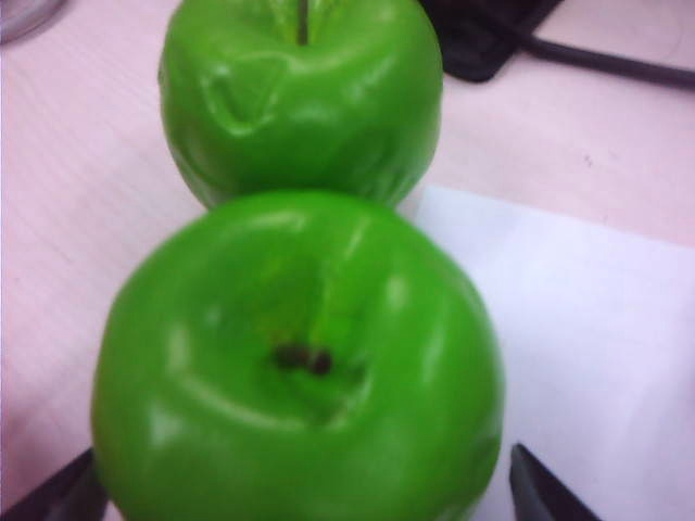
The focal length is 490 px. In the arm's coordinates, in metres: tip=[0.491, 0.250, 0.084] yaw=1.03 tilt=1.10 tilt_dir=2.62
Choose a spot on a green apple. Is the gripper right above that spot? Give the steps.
Green apple: pixel (288, 92)
Spot straight below the gripper: (307, 451)
Offset right in the picture ≈ -0.006 m
Offset up in the picture ≈ 0.069 m
Picture right, in the arm's axes = (cos(yaw), sin(yaw)) = (cos(1.03), sin(1.03)) = (0.515, 0.857)
Picture up, in the arm's axes = (-sin(yaw), cos(yaw)) = (-0.857, 0.515)
Move = offset right · picture right + offset up · picture up = -0.006 · (0.515, 0.857) + 0.069 · (-0.857, 0.515) = (-0.062, 0.030) m
Target = tip + move = (0.491, 0.250) + (-0.062, 0.030) = (0.429, 0.280) m
Length of the move = √((-0.062)² + 0.030²) = 0.069 m
Lined up (within 0.02 m)? 0.069 ≥ 0.02, so no
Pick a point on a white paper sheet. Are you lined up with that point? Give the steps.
White paper sheet: pixel (590, 301)
Spot straight below the gripper: (307, 451)
Offset right in the picture ≈ 0.080 m
Offset up in the picture ≈ 0.053 m
Picture right, in the arm's axes = (cos(yaw), sin(yaw)) = (cos(1.03), sin(1.03)) = (0.515, 0.857)
Picture up, in the arm's axes = (-sin(yaw), cos(yaw)) = (-0.857, 0.515)
Move = offset right · picture right + offset up · picture up = 0.080 · (0.515, 0.857) + 0.053 · (-0.857, 0.515) = (-0.004, 0.096) m
Target = tip + move = (0.491, 0.250) + (-0.004, 0.096) = (0.487, 0.346) m
Length of the move = √((-0.004)² + 0.096²) = 0.096 m
Lined up (within 0.02 m)? 0.096 ≥ 0.02, so no
